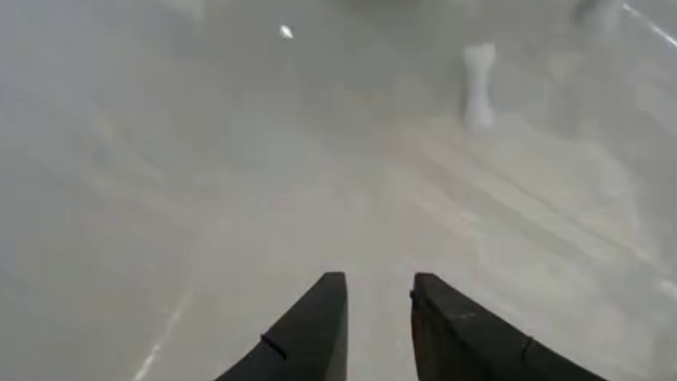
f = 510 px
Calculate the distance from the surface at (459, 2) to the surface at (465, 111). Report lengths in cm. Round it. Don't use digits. Three centimetres.
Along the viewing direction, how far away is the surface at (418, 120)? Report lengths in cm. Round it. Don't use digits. Sixteen centimetres.
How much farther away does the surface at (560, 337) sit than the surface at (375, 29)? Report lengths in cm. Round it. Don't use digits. Four centimetres.
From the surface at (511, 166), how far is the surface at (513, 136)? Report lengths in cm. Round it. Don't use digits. One centimetre.
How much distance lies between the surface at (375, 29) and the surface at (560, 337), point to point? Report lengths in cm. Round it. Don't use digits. Thirteen centimetres.
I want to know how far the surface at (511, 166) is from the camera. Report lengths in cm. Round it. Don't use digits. Sixteen centimetres.
